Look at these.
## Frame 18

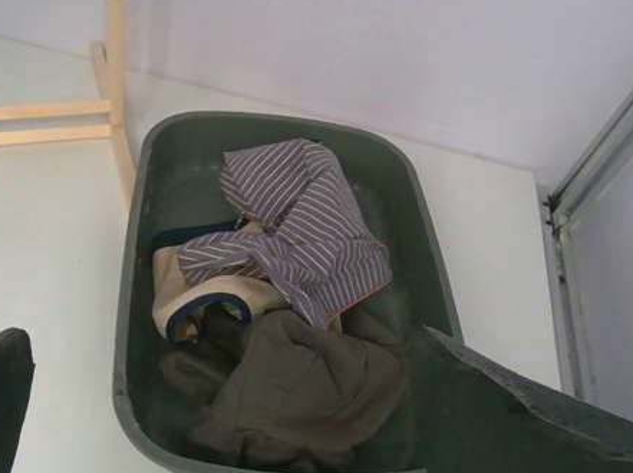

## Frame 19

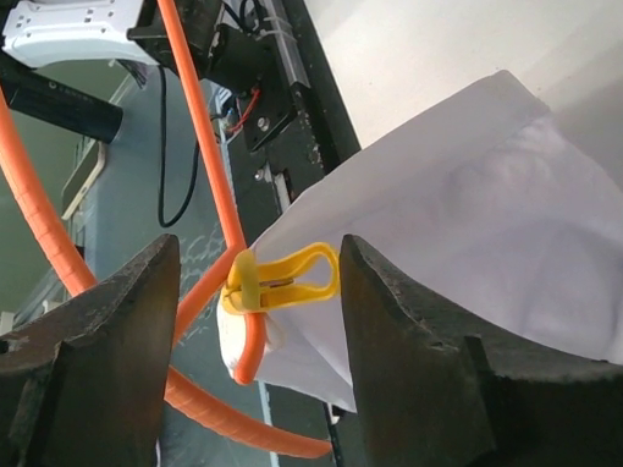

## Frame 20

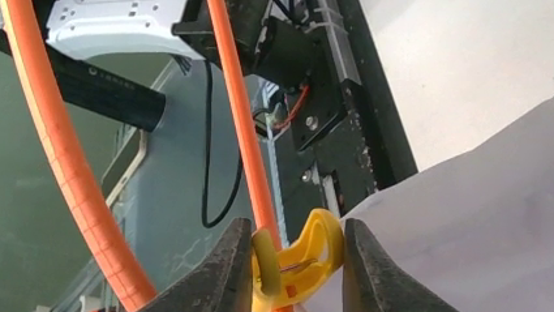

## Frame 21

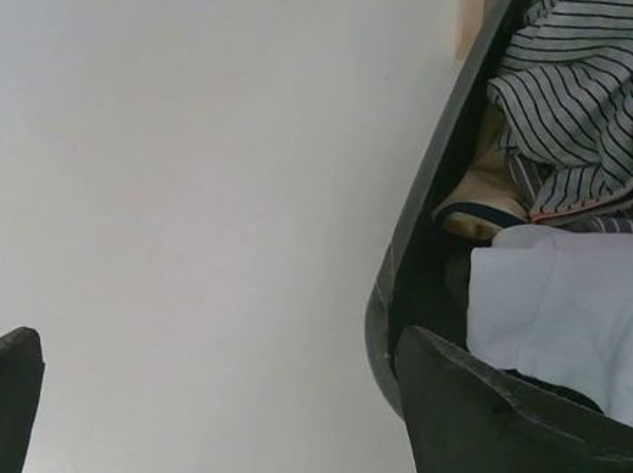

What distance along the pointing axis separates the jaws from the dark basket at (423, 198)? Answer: roughly 14.1 cm
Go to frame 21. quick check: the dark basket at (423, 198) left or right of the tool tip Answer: right
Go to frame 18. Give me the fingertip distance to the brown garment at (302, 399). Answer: roughly 28.5 cm
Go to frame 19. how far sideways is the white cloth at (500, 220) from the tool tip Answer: right by 9.7 cm
